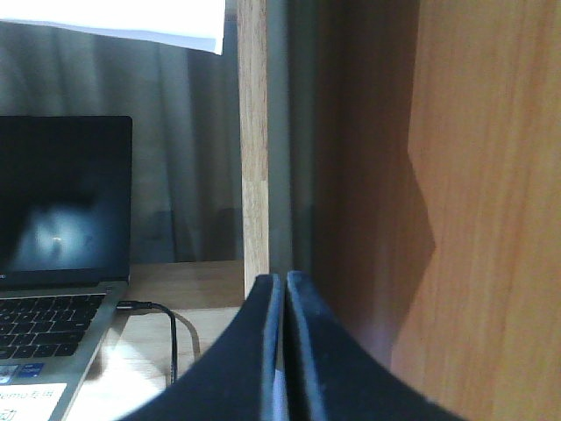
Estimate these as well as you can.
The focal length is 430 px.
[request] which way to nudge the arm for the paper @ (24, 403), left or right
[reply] Left!
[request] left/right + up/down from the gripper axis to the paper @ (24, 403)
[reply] Go 8.1 inches left and 8.3 inches down.
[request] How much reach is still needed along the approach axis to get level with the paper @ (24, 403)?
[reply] 6.6 inches along the approach axis.
